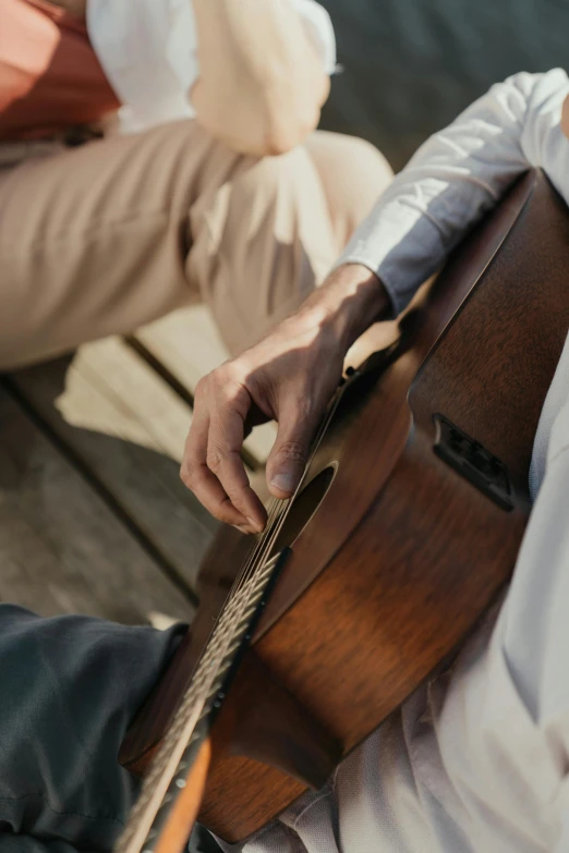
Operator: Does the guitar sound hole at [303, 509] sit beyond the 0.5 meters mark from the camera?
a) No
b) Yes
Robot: b
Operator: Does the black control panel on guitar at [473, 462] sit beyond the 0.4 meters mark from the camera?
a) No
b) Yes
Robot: b
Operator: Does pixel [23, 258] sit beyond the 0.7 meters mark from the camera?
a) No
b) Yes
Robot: b
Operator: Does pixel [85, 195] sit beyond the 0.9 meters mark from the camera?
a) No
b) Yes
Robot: b
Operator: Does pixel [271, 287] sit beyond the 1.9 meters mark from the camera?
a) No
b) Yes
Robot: a
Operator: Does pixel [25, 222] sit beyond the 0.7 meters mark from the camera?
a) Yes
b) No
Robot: a
